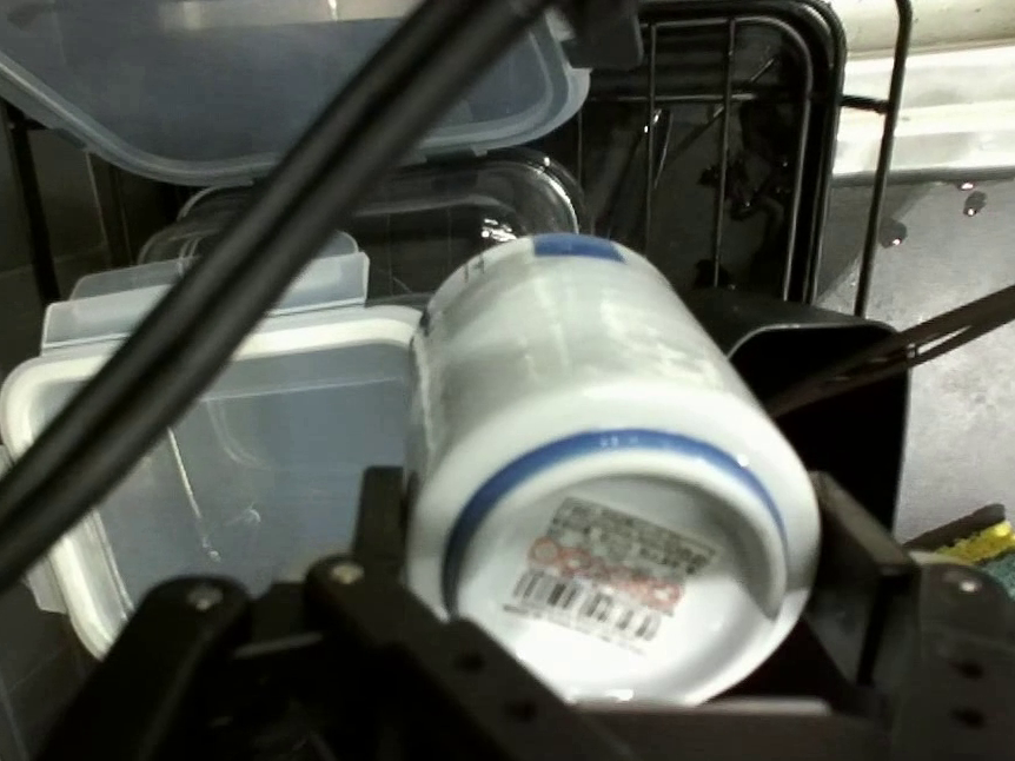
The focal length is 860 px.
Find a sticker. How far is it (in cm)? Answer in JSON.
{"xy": [610, 567], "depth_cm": 14.1}
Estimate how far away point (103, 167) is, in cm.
46.2
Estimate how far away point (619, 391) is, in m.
0.132
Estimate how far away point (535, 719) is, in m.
0.086
